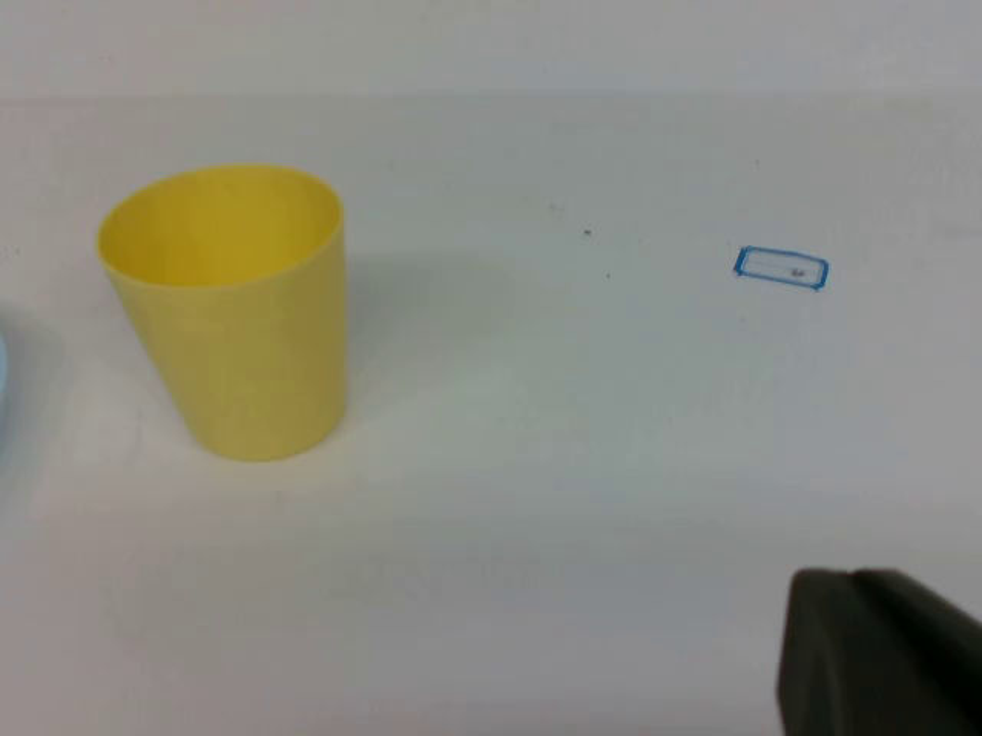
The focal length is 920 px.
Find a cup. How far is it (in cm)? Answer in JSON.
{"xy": [230, 312], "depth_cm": 27.0}
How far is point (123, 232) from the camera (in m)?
0.307
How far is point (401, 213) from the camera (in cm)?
43.5
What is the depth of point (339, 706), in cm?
24.8
